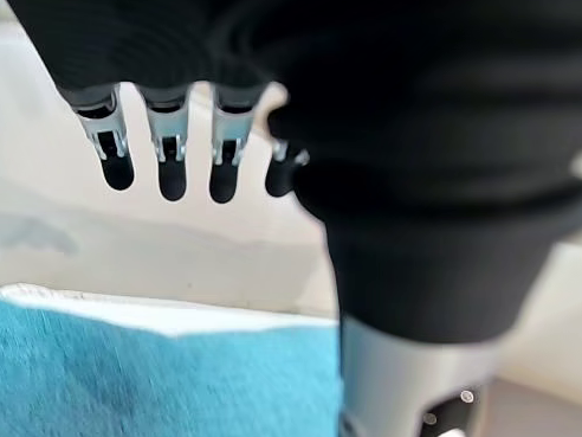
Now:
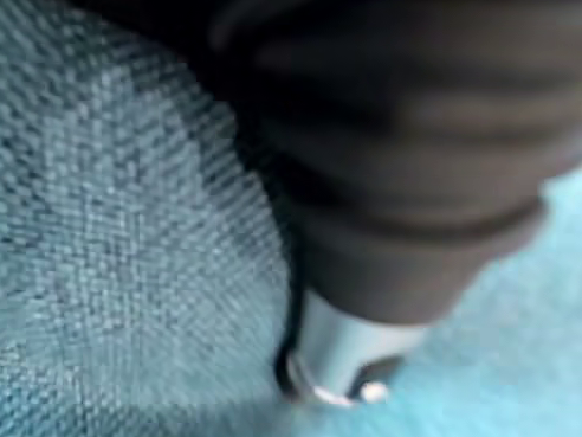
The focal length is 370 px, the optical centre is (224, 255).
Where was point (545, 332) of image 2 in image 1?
out of view
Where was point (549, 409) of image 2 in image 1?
out of view
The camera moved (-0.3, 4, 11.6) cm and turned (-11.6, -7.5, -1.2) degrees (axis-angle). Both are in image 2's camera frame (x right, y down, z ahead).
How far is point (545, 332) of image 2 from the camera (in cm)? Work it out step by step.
In image 1: out of view, so can't triangulate
Depth by eye ≈ 9.4 cm
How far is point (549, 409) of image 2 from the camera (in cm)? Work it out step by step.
In image 1: out of view, so can't triangulate
Depth by eye ≈ 9.3 cm
